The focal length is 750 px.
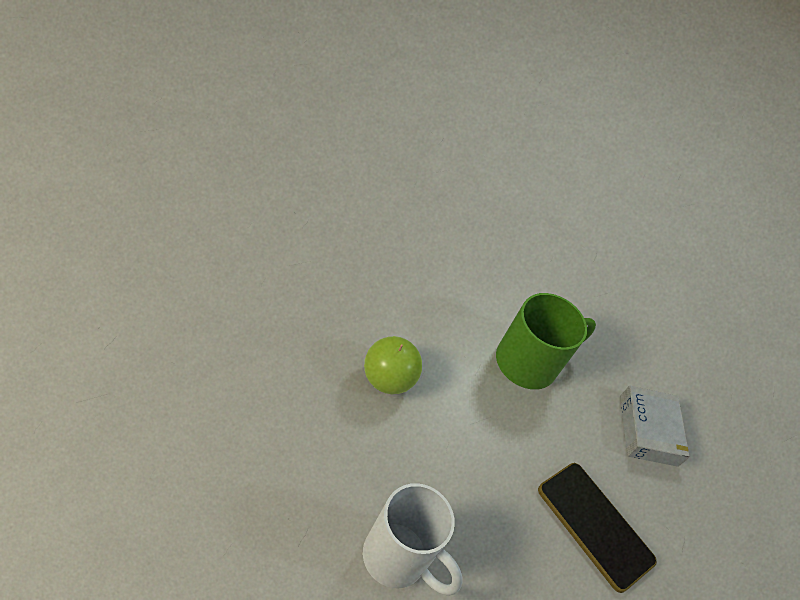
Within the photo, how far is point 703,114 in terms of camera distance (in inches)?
58.78

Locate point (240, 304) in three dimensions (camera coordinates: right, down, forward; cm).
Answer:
(-20.0, 0.6, 93.6)

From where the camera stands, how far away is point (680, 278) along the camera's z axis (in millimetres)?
1169

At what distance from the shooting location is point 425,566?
72.8 cm

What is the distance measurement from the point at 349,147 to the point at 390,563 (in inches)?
26.41

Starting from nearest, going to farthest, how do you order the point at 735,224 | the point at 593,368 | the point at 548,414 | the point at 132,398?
the point at 132,398 → the point at 548,414 → the point at 593,368 → the point at 735,224

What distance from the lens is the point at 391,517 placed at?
2.576 feet

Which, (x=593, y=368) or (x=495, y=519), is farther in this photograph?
(x=593, y=368)

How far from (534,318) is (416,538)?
33.6 centimetres

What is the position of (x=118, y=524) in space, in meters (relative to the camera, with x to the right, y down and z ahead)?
(-0.278, 0.222, 0.737)

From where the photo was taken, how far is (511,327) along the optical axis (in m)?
0.943

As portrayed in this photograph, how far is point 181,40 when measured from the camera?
1.234 meters

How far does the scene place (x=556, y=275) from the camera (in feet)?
3.627

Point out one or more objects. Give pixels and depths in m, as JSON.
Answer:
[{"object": "phone", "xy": [597, 527], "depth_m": 0.854}]

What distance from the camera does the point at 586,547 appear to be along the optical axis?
836mm

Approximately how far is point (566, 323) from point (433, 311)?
0.175 metres

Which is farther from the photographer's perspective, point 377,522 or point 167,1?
point 167,1

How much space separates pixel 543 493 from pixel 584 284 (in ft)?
1.191
